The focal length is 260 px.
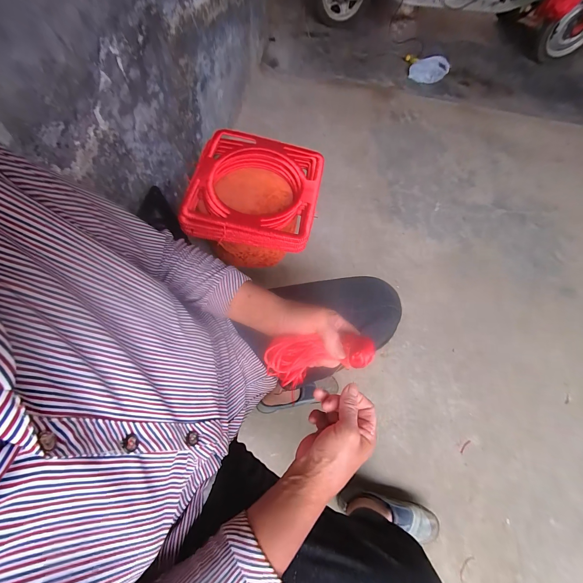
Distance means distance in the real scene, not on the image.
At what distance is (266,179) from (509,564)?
3.921ft

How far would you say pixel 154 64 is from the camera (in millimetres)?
618

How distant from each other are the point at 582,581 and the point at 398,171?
55.03 inches

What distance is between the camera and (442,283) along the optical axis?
37.79 inches

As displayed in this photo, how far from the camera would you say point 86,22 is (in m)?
0.433

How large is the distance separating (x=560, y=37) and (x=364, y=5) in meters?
1.320

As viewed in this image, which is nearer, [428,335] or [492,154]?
[428,335]

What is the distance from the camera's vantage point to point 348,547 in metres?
0.302

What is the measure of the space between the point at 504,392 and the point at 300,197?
865 mm

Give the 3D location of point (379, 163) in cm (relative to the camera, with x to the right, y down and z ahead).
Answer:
(41.3, -60.3, 122.1)

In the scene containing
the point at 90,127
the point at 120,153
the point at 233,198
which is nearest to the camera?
the point at 90,127

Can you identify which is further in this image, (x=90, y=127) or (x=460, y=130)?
(x=460, y=130)

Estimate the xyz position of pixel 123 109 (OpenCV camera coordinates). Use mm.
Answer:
(-348, -377, 539)

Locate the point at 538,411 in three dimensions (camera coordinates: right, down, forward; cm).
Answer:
(75.7, 36.9, 79.6)

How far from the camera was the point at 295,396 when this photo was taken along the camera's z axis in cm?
70.2

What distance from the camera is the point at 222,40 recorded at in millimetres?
985

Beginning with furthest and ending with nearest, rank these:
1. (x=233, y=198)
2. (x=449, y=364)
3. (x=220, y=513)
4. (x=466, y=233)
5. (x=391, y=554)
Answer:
(x=466, y=233) → (x=449, y=364) → (x=233, y=198) → (x=220, y=513) → (x=391, y=554)

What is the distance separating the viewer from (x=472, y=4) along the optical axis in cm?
160.9

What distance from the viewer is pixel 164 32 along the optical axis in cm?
62.3

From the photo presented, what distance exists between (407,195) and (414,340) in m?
0.652

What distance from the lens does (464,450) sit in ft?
2.433

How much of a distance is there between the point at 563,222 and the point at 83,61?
1.778 m

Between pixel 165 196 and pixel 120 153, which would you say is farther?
pixel 165 196
